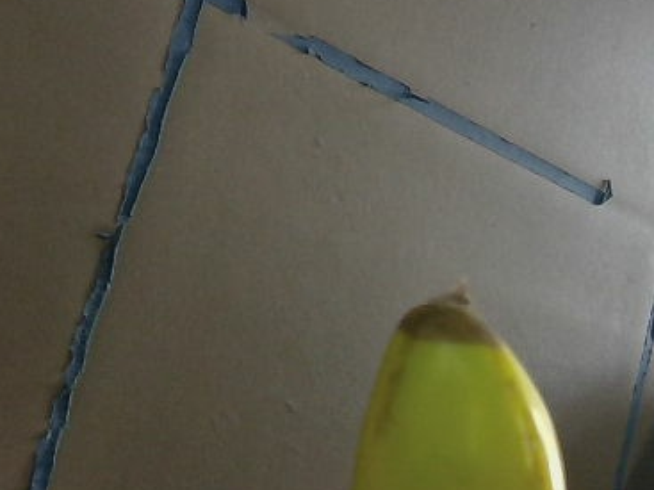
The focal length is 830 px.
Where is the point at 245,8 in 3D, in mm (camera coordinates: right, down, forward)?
(-36, -105, 367)

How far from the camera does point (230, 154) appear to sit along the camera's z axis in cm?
37.0

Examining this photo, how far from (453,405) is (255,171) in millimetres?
251

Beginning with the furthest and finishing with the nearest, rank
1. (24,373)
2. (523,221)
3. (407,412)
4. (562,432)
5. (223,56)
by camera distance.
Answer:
(562,432) > (523,221) > (223,56) > (24,373) > (407,412)

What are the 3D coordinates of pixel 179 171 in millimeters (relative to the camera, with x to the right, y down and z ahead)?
(-62, -31, 357)

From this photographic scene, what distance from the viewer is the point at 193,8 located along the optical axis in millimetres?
352

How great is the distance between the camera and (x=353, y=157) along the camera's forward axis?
0.410 m

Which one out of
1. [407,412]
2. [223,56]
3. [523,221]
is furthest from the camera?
[523,221]

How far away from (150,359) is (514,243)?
0.228 meters

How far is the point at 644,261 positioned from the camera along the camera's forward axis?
56.4cm

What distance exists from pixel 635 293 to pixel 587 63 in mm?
165

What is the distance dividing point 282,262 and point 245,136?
62mm

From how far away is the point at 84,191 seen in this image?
335 mm

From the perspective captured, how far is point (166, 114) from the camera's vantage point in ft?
1.151

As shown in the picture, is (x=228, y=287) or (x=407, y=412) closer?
(x=407, y=412)

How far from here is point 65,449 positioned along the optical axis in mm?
342

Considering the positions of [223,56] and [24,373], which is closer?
[24,373]

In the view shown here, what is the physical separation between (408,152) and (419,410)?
0.980ft

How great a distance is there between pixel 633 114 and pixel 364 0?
23.7cm

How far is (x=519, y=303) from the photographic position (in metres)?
0.492

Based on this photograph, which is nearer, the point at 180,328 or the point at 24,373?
the point at 24,373

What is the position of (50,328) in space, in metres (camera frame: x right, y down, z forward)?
(-0.106, 0.032, 0.334)

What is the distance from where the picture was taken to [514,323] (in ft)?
1.609
